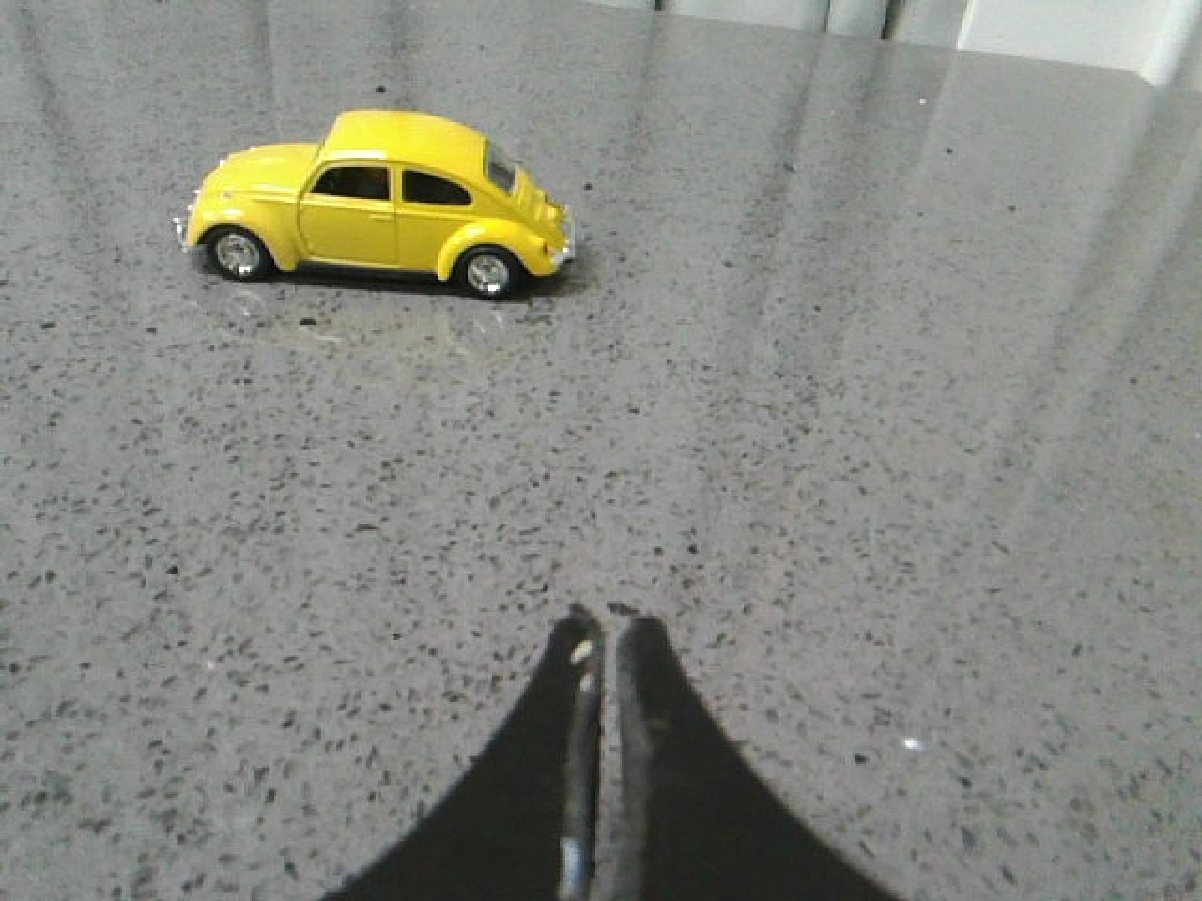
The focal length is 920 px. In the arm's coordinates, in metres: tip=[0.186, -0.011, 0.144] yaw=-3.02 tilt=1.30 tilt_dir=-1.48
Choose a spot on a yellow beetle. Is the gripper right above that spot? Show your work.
Yellow beetle: at (380, 201)
Going straight down, the gripper lands at: (593, 865)
Error right in the image ≈ -0.060 m
Error up in the image ≈ 0.169 m
Image right, in the arm's axes = (cos(yaw), sin(yaw)) = (cos(-3.02), sin(-3.02)) = (-0.993, -0.121)
Image up, in the arm's axes = (-sin(yaw), cos(yaw)) = (0.121, -0.993)
Move = error right × image right + error up × image up = -0.060 × (-0.993, -0.121) + 0.169 × (0.121, -0.993) = (0.080, -0.161) m
Goal = tip + move = (0.186, -0.011) + (0.080, -0.161) = (0.266, -0.172) m
Distance to move = √(0.080² + (-0.161)²) = 0.180 m
Lined up (within 0.02 m)? 0.180 ≥ 0.02, so no
